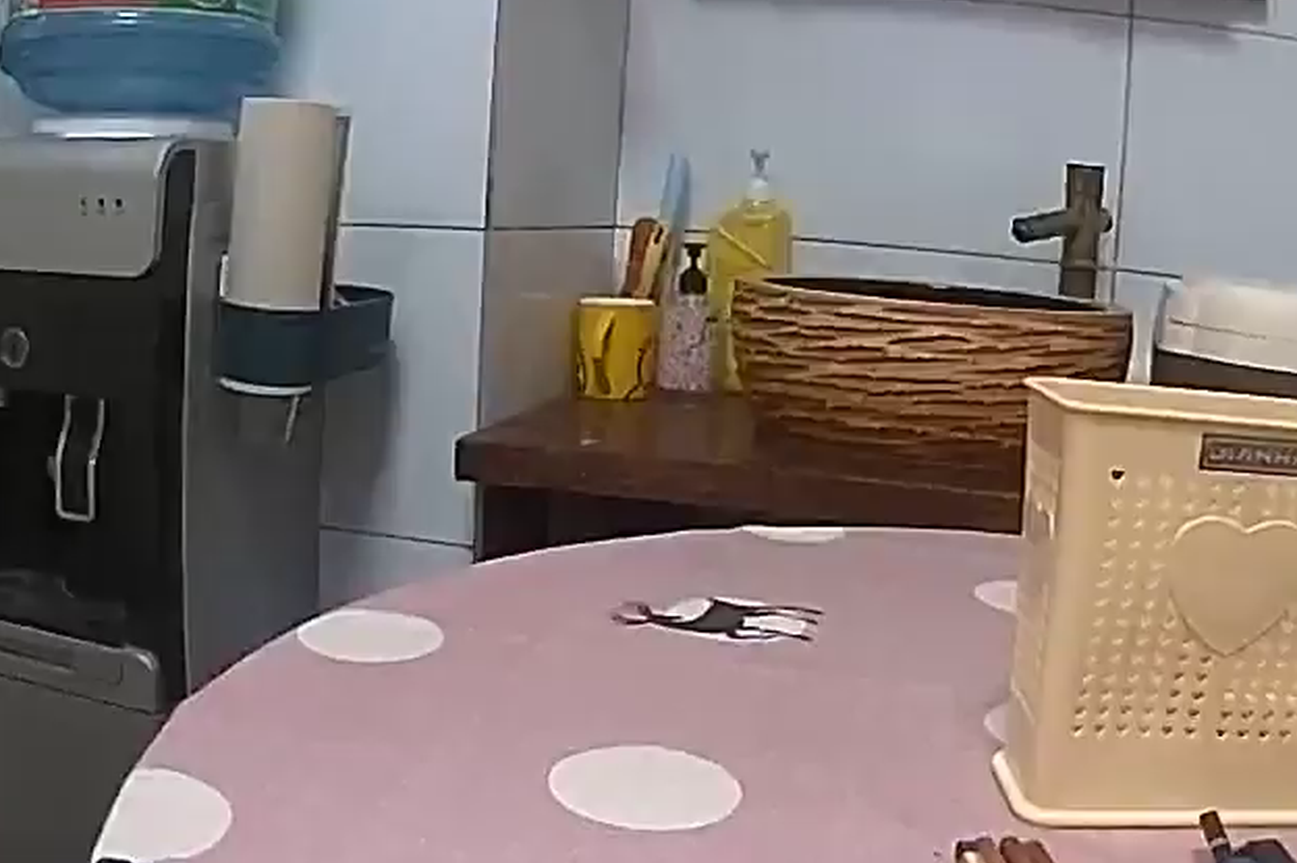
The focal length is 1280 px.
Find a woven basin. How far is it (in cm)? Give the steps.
Pixel: (841, 353)
Edge pixels: (919, 456), (936, 284)
Size in pixels = √((936 − 919)² + (456 − 284)²) = 173 px
Real size ≈ 14.8 cm
Distance = focal length × real size / size in pixels = 1280 × 14.8 / 173 = 109.5 cm
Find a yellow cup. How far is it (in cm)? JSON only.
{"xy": [609, 335], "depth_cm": 136.1}
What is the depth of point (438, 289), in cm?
116.7
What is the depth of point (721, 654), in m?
0.611
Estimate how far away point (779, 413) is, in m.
1.169
